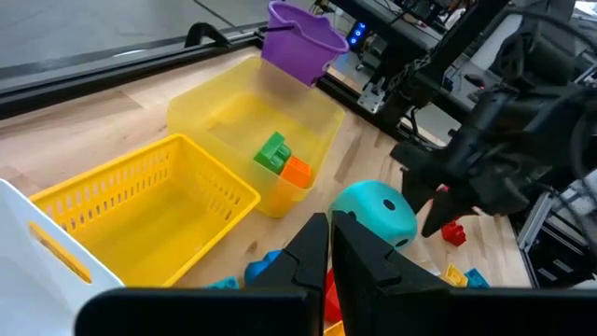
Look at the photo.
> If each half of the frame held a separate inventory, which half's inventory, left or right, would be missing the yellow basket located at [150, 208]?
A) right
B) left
A)
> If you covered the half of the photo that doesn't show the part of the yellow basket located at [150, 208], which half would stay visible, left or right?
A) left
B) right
A)
